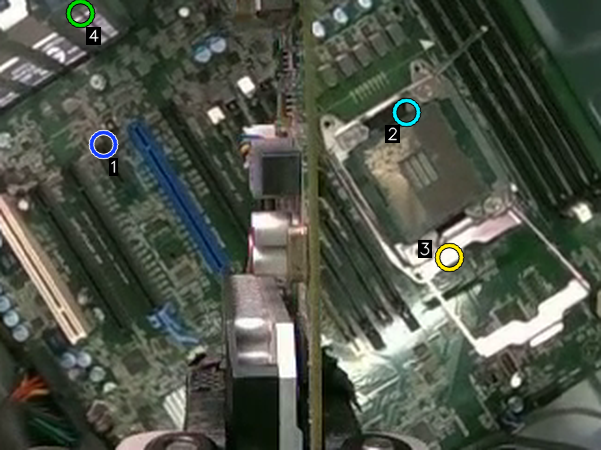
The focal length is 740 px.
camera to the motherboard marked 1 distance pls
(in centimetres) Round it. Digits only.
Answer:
38
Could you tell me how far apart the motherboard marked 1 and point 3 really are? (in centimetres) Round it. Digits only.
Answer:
19
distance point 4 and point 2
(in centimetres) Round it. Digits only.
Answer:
18
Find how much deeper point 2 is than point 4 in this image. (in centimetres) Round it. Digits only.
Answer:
10
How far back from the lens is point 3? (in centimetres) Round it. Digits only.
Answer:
39
